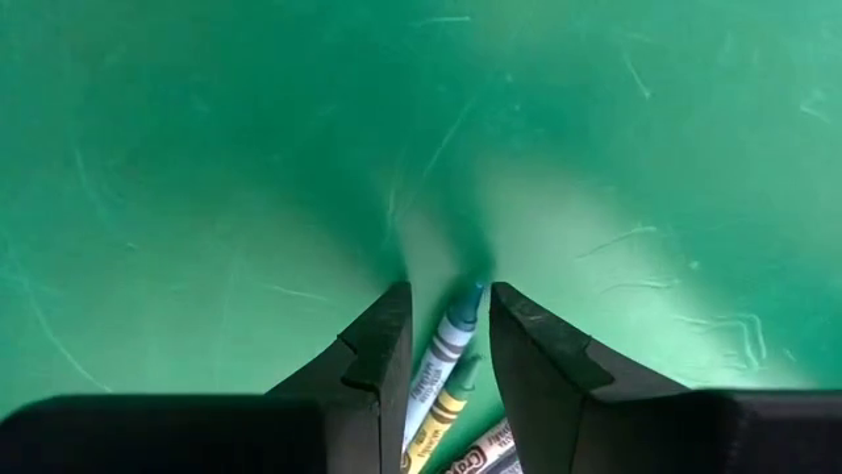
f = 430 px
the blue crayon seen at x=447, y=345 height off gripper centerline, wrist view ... 11 millimeters down
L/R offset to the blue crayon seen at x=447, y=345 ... 3 millimeters left
